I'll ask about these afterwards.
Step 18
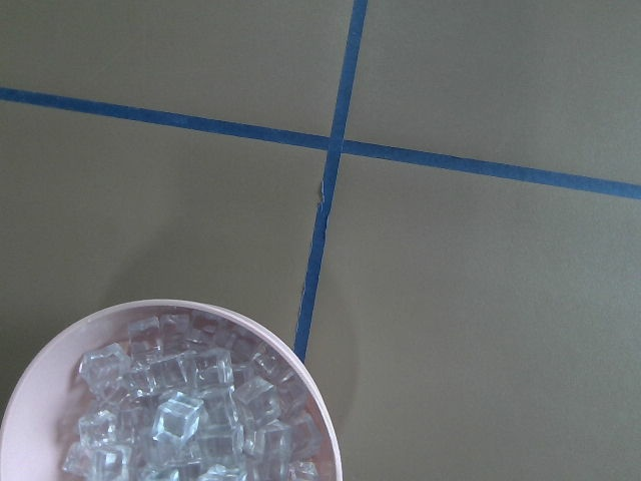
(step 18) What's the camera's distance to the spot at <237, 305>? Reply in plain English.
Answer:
I'd say 35.9 cm.
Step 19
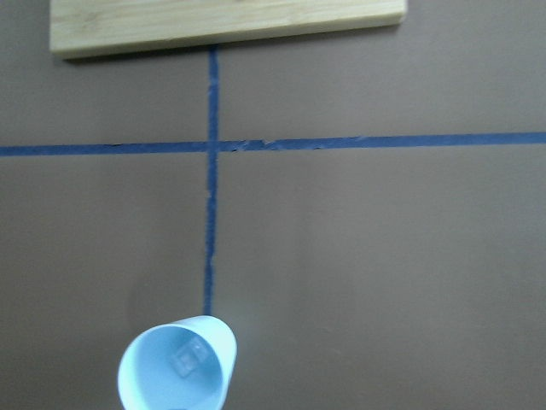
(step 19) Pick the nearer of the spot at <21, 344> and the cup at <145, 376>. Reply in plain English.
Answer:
It looks like the cup at <145, 376> is nearer.
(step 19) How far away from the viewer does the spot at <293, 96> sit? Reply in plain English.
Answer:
The camera is 36.3 cm from the spot at <293, 96>.
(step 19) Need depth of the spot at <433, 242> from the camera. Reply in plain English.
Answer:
It's about 34.2 cm away.
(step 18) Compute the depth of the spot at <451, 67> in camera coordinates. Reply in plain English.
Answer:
34.4 cm from the camera.
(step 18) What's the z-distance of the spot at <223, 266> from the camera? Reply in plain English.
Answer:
The spot at <223, 266> sits about 36.0 cm away.
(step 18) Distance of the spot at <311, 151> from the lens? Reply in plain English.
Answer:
Somewhere near 35.3 cm.
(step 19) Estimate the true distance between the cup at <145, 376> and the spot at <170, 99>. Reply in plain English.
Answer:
24.3 cm or so.
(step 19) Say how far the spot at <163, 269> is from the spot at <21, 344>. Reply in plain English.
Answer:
They're about 15.5 cm apart.
